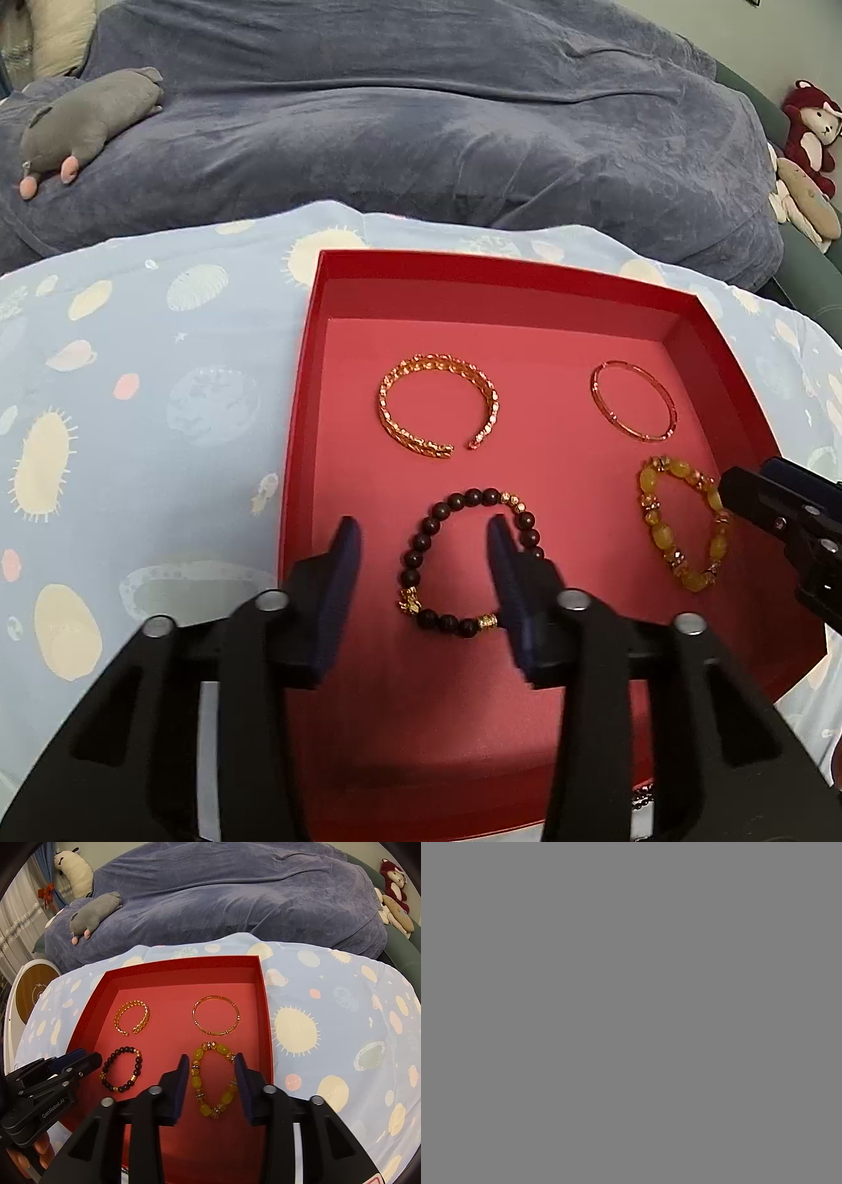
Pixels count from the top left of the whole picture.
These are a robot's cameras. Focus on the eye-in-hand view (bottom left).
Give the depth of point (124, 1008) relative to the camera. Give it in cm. 23.0 cm.
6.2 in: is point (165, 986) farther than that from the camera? Yes.
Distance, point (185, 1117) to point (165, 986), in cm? 18.7 cm.
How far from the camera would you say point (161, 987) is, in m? 0.244 m.
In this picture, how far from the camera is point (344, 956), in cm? 24.0 cm.
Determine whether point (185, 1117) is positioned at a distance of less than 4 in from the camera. No.
